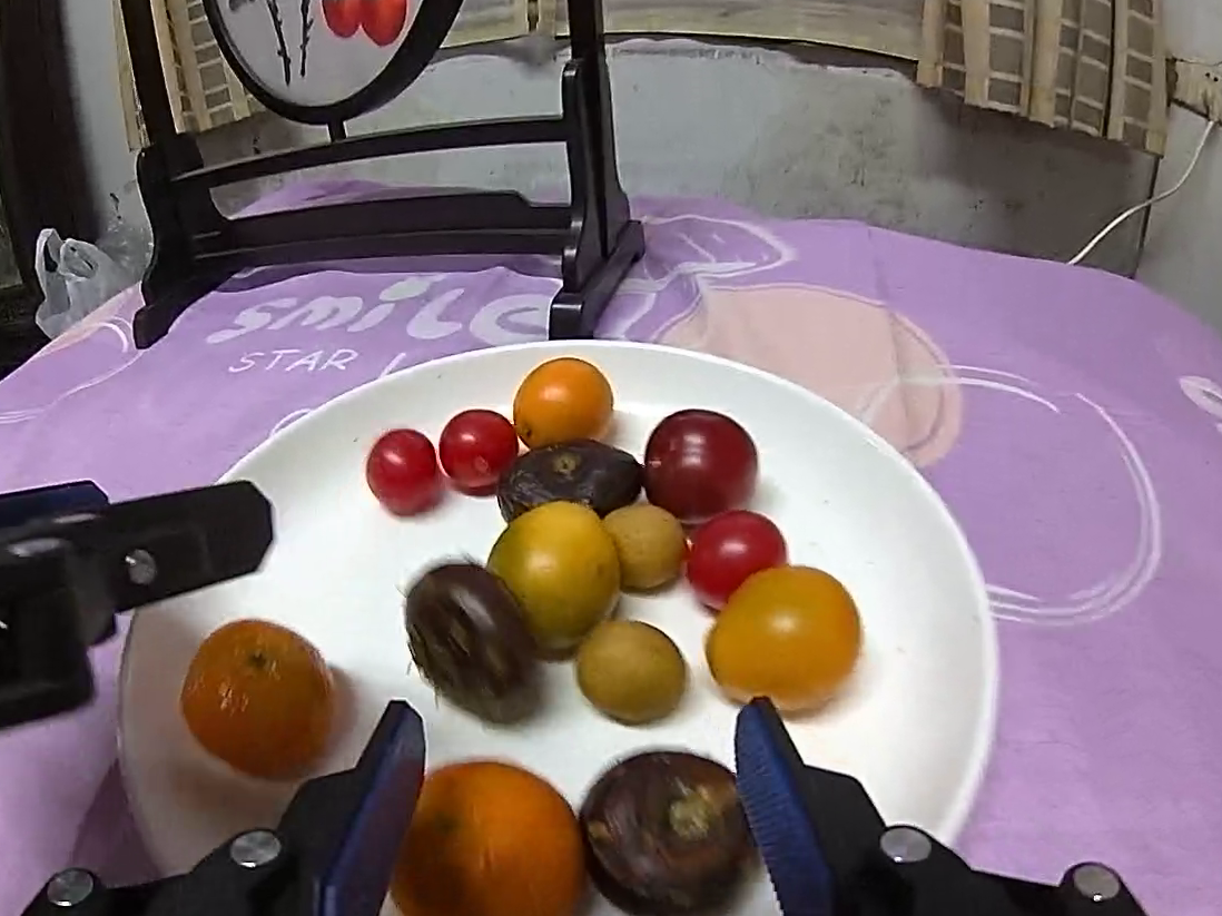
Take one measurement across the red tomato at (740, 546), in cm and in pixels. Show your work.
True size ≈ 3.0 cm
Opposite edges: (688, 582), (773, 524)
Apparent size = √((773 − 688)² + (582 − 524)²) = 103 px
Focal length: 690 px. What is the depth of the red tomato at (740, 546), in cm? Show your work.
Depth = focal length × true size ÷ apparent size = 690 × 3.0 ÷ 103 = 20.1 cm
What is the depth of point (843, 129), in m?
0.78
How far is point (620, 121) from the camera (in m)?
0.86
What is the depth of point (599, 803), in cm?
14.2
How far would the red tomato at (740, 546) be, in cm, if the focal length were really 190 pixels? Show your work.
Depth = focal length × true size ÷ apparent size = 190 × 3.0 ÷ 103 = 5.5 cm
